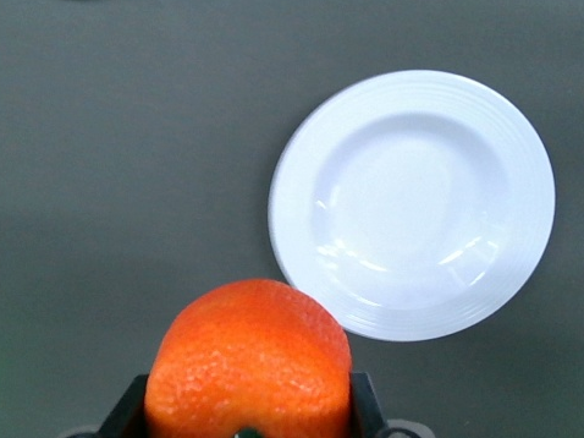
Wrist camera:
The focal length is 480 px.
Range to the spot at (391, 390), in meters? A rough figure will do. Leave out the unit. 0.45
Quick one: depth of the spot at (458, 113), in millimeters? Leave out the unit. 357
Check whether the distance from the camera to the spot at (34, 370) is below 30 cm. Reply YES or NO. NO.
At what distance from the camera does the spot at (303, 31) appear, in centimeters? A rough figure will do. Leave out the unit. 37
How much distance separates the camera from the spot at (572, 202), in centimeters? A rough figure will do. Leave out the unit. 40
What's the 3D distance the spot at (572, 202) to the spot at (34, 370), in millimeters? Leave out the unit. 530
